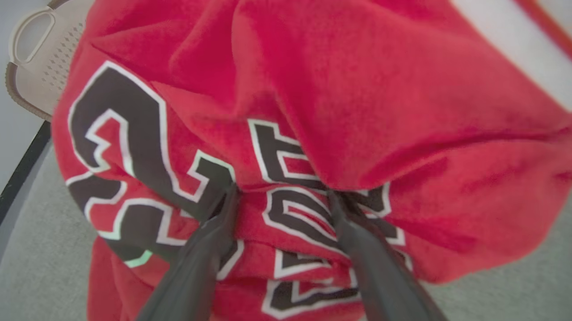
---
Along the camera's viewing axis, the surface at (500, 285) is 10.1cm out.
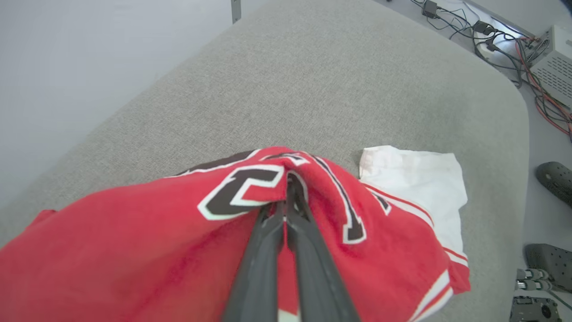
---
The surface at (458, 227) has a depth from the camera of 23.0cm.
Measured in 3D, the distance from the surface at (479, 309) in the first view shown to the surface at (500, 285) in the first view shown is 1.6cm.
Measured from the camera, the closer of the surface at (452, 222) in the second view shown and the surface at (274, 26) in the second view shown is the surface at (452, 222) in the second view shown.
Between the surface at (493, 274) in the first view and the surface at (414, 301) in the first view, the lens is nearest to the surface at (414, 301) in the first view.
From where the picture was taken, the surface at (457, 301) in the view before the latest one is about 10.0cm away.
